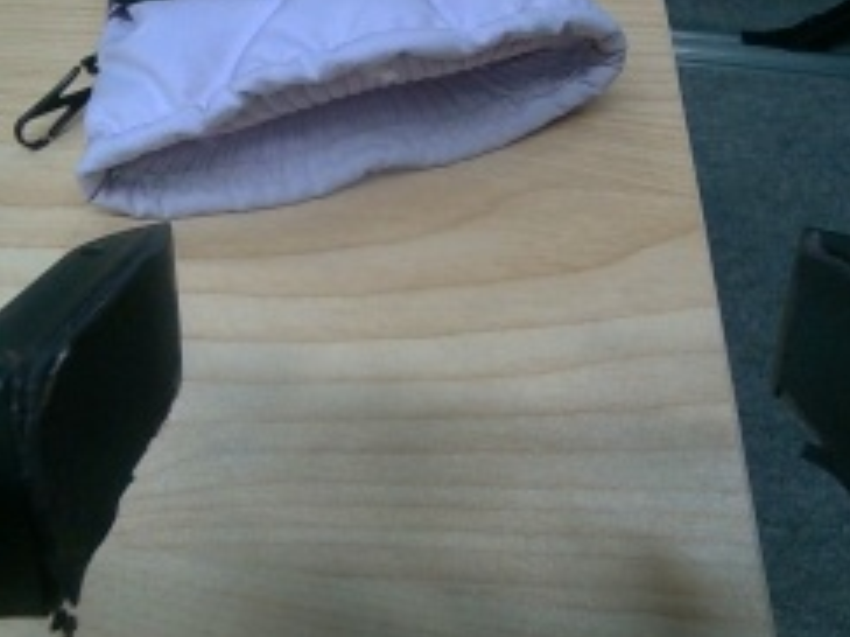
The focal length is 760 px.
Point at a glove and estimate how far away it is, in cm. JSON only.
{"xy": [348, 40], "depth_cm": 15.3}
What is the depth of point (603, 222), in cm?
16.2
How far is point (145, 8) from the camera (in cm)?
17.3
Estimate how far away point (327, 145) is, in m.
0.165
